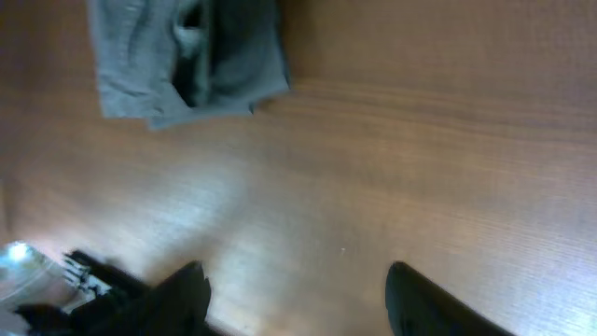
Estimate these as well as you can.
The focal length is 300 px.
fingertip-to-grey cloth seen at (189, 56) distance - 30.2 centimetres.
